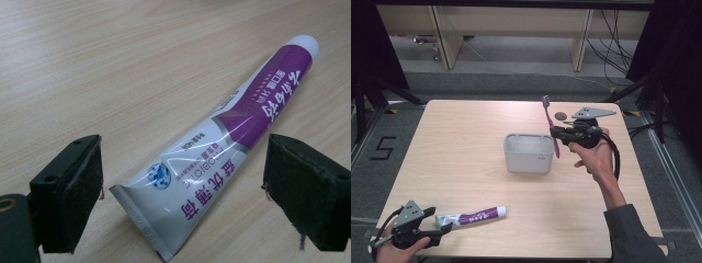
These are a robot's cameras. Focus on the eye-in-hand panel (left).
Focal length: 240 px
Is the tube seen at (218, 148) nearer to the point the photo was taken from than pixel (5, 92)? yep
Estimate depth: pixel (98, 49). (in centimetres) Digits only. 19.5
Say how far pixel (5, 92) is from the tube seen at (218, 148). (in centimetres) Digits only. 14.7
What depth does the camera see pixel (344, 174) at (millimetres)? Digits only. 67
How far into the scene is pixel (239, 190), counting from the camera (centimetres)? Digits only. 14.2
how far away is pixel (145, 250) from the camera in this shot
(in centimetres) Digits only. 11.6
